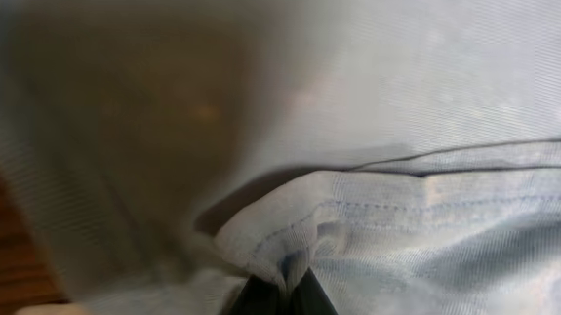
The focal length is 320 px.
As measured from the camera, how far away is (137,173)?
0.285 feet

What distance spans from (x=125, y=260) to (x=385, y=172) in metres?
0.084

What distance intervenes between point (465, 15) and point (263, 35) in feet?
0.176

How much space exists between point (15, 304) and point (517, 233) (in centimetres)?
16.8

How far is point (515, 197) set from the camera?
10.7 centimetres

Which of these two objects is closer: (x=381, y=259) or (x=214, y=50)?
(x=214, y=50)

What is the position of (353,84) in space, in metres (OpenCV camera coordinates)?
(0.020, -0.020, 0.087)

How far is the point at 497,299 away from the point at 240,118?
0.122 metres

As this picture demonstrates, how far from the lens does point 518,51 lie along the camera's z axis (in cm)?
8.7

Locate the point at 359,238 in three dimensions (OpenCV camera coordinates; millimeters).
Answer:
(25, 26, 101)

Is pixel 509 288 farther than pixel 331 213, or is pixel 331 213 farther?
pixel 509 288

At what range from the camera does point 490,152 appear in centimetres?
10.0

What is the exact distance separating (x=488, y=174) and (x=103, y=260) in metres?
0.124

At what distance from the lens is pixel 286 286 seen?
0.264ft

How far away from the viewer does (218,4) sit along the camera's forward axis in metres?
0.076

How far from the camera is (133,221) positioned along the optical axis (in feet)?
0.300

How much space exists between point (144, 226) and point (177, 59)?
49 mm

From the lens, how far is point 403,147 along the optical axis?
0.317 feet

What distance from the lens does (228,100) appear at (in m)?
0.084

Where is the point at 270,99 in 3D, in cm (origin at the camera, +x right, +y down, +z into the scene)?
(-0.3, -1.5, 8.6)
